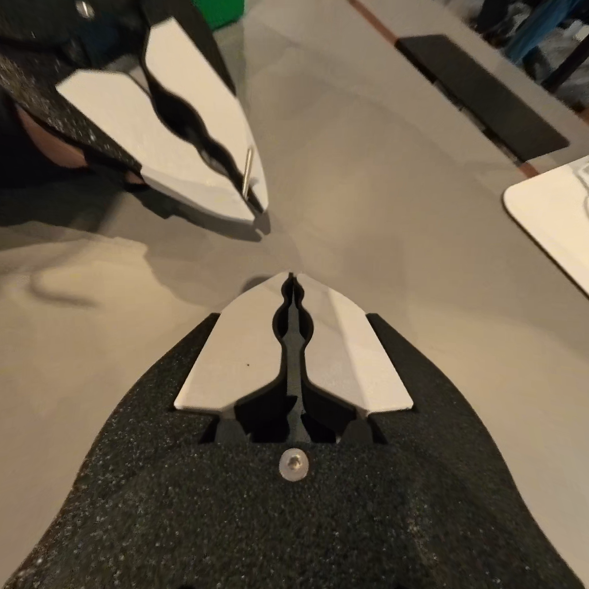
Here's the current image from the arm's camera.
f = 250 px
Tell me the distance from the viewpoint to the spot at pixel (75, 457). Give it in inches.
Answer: Roughly 4.9 in.
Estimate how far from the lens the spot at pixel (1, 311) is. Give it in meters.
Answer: Roughly 0.146 m.
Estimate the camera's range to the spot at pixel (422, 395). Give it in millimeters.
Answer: Roughly 66 mm.
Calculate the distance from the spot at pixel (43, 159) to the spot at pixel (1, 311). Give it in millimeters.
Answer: Roughly 96 mm.
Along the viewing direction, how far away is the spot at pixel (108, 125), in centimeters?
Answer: Roughly 10.8 cm.
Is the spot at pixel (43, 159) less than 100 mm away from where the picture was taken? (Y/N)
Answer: N.
